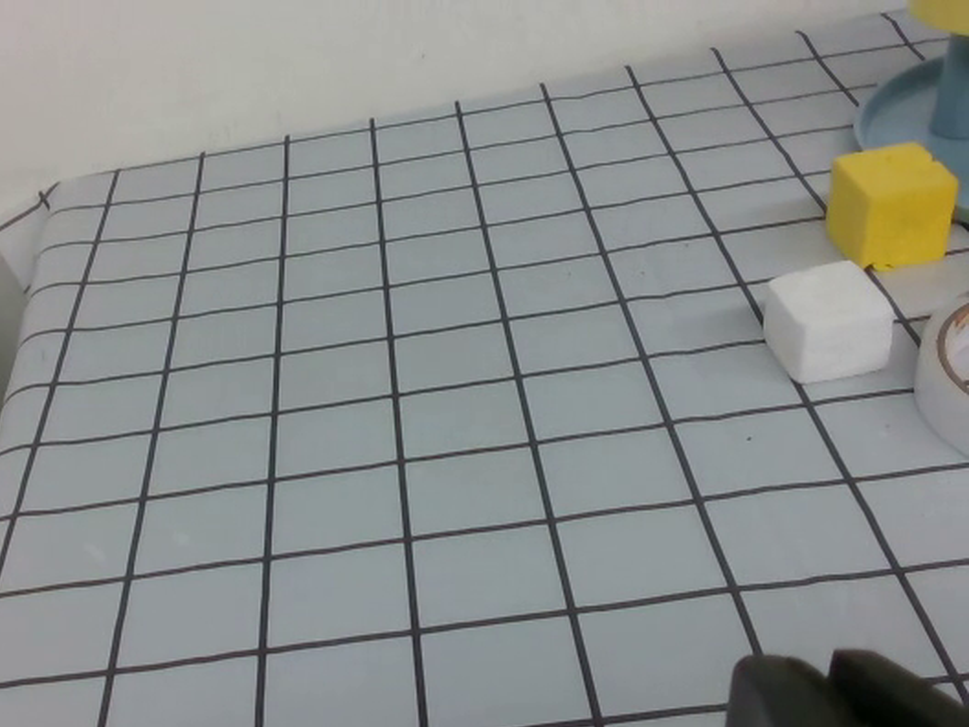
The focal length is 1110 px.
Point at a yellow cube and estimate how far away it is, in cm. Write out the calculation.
Pixel: (891, 204)
Edge pixels: (892, 145), (892, 267)
Span in pixels = 267 - 145 = 122 px
Actual span ≈ 4.8 cm
Distance = focal length × actual span / span in pixels = 1110 × 4.8 / 122 = 43.7 cm
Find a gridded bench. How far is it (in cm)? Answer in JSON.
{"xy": [347, 516], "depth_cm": 36.9}
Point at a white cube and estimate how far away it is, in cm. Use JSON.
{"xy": [826, 322], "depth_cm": 38.3}
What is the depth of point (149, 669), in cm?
32.9
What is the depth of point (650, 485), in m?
0.362
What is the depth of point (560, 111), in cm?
59.5
